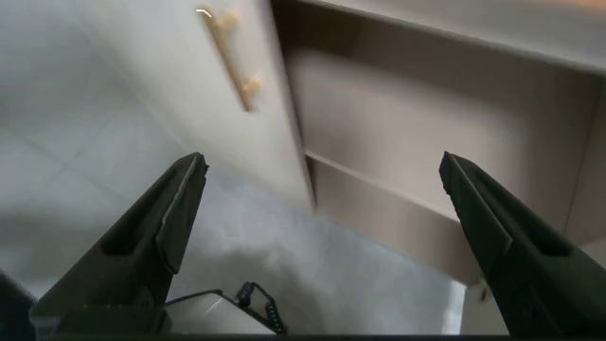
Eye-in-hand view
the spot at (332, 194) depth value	753 mm.
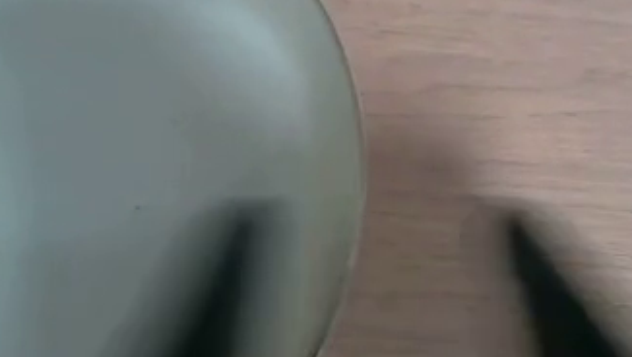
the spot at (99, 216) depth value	142 mm.
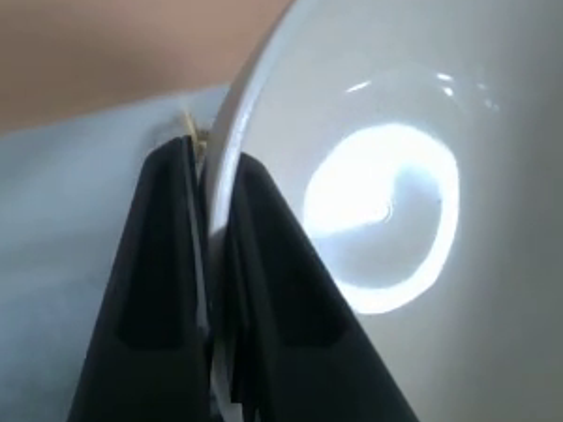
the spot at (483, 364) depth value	178 mm.
